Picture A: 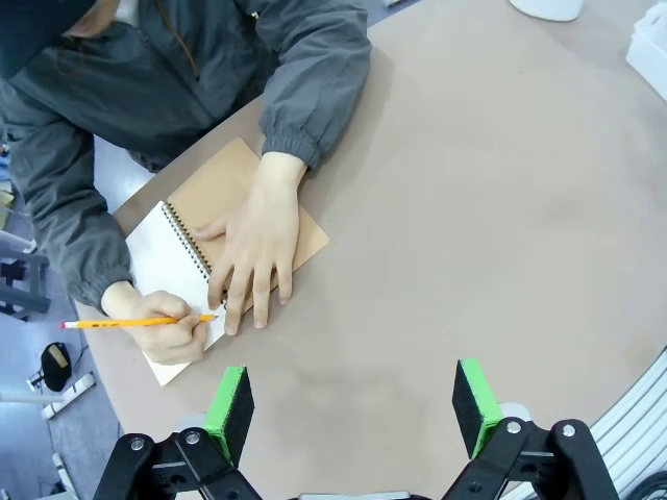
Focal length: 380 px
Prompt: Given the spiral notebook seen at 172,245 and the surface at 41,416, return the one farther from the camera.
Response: The surface at 41,416 is farther.

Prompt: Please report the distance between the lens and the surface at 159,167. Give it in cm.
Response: It's about 67.2 cm away.

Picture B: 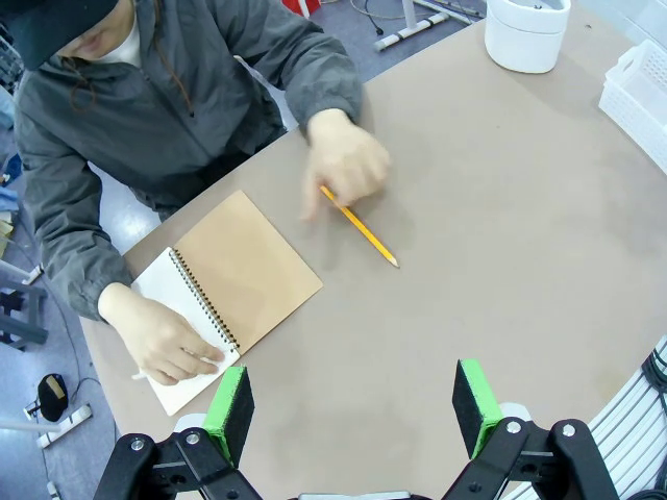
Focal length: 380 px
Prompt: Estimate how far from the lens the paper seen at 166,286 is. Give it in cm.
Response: The camera is 52.1 cm from the paper seen at 166,286.

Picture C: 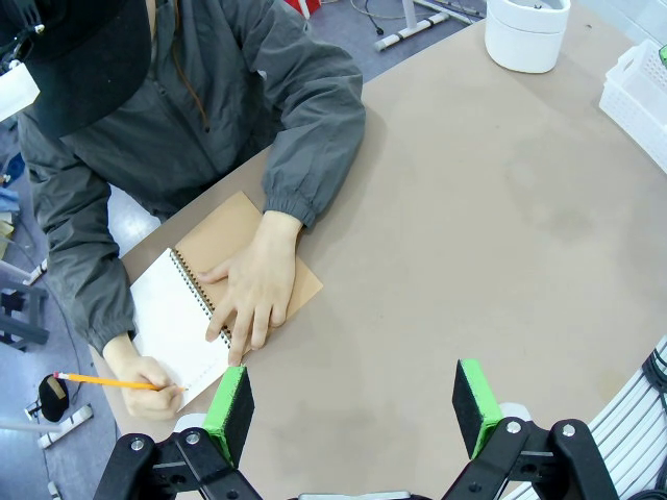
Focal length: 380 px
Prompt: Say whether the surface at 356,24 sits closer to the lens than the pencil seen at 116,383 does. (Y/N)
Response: N

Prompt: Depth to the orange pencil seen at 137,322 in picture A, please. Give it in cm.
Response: Close to 37.5 cm.

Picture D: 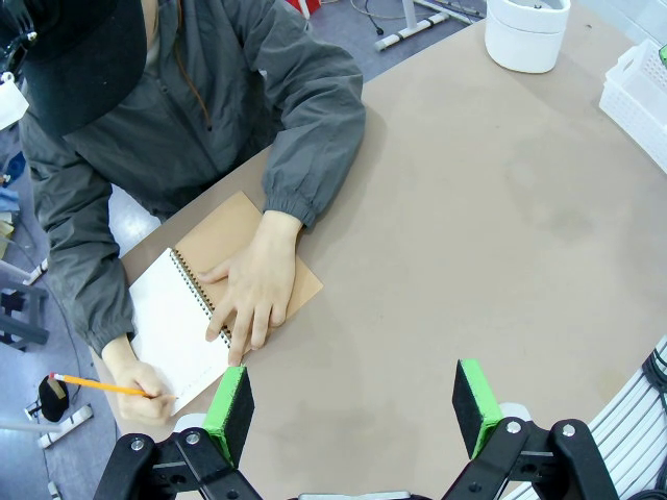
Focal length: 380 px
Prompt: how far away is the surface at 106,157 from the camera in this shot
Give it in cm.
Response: I'd estimate 49.7 cm.

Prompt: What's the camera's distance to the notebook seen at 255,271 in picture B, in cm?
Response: Somewhere near 50.3 cm.

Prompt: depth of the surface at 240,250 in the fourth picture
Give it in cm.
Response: It's roughly 51.6 cm from the lens.

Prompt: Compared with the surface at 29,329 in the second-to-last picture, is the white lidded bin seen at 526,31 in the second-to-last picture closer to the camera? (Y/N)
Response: Y

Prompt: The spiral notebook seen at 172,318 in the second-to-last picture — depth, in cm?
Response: The depth is 50.2 cm.

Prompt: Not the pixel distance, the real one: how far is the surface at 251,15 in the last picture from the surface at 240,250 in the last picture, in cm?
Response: Roughly 34.4 cm.

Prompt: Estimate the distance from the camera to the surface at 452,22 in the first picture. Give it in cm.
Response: 47.0 cm, roughly.

